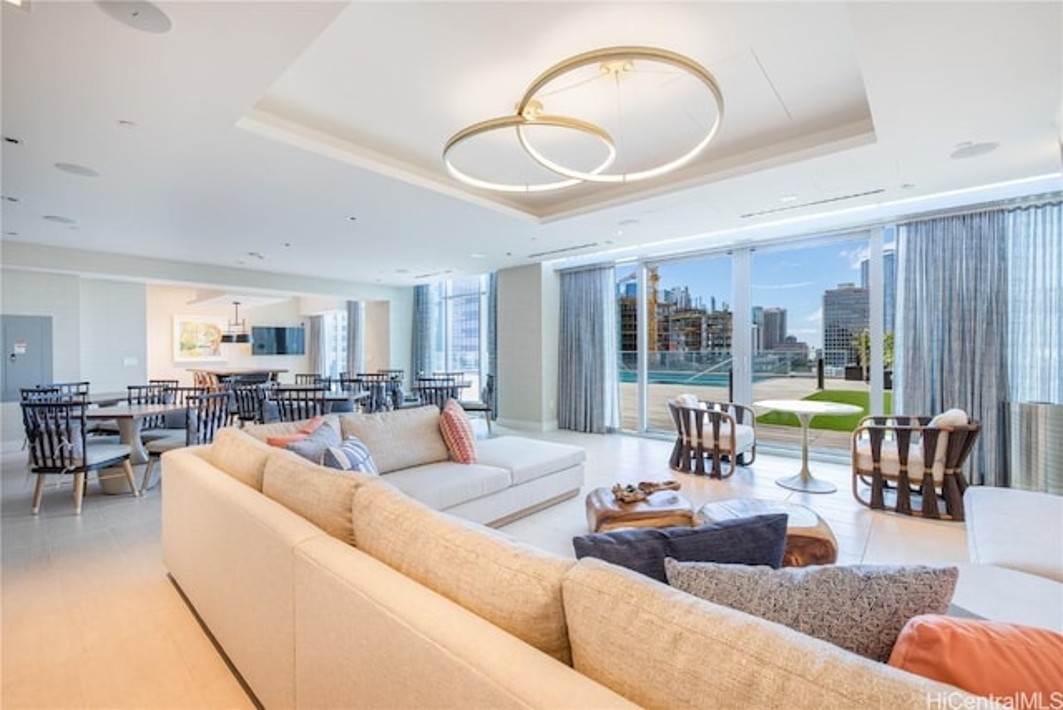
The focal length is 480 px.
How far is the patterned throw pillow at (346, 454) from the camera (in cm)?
259.1
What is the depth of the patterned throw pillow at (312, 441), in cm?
270.5
